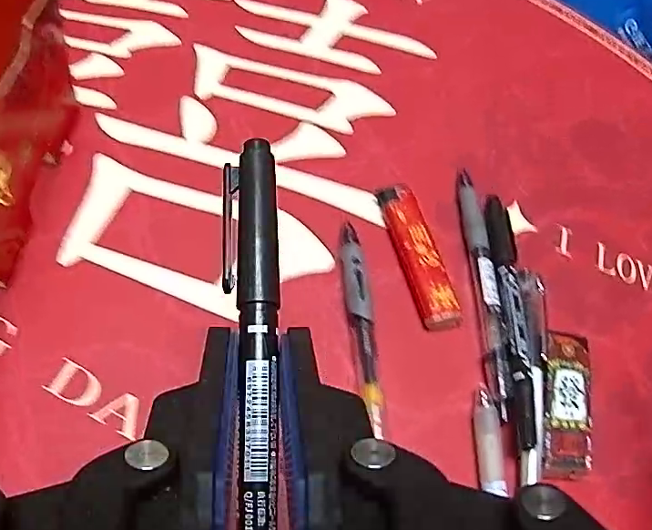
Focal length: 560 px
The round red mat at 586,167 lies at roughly 13.3 inches from the camera.
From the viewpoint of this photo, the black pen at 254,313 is 4.9 inches away.
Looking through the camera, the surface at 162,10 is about 14.5 inches away.
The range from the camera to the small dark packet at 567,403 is 9.0 inches.
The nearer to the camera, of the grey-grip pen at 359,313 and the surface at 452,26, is the grey-grip pen at 359,313.
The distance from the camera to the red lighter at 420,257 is 10.3 inches.
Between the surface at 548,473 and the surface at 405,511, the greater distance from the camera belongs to the surface at 548,473.
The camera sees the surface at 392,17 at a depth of 15.8 inches.
